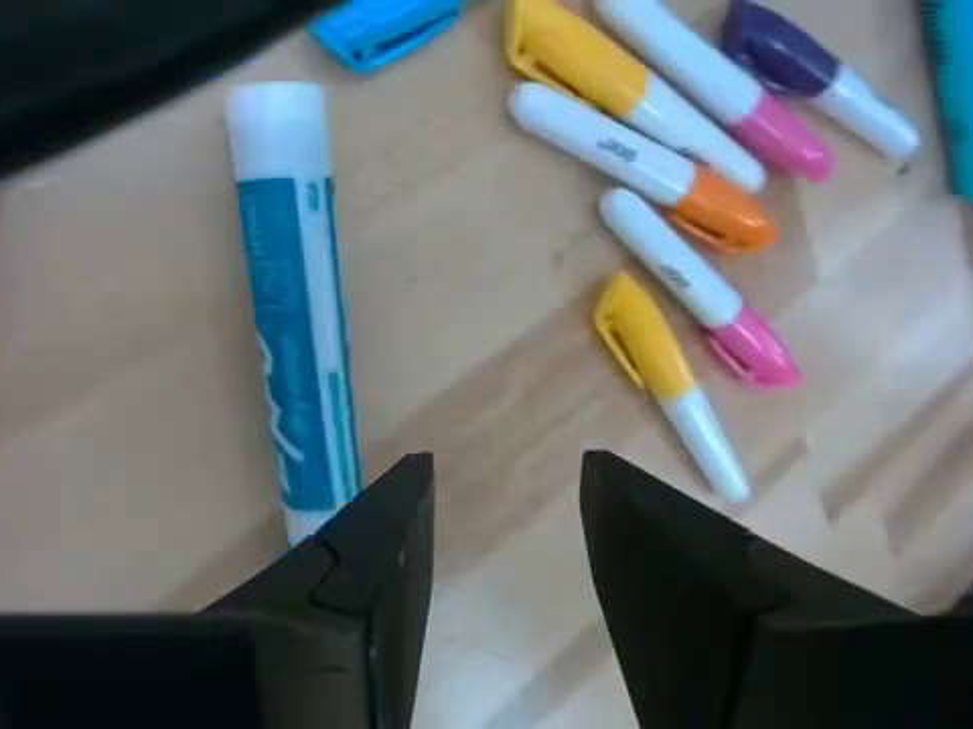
(1) Suppose the robot picks up the yellow-capped marker at pixel (633, 325), then the blue marker at pixel (276, 112). Which way does its hand move between the picks, left or right?
Solution: left
(2) Would the blue marker at pixel (276, 112) be on the right or left hand side of a person looking over the camera's shoulder?
Solution: left
(3) If the camera may only move in a straight line, which of the yellow-capped marker at pixel (633, 325) or the blue marker at pixel (276, 112) is the longer trip to bump?
Solution: the yellow-capped marker
(4) To turn away from the yellow-capped marker at pixel (633, 325), should the wrist camera pan left or right?
Solution: left
(5) Would the blue marker at pixel (276, 112) take up less of the picture if it were relocated to the yellow-capped marker at pixel (633, 325)'s position?
Solution: yes
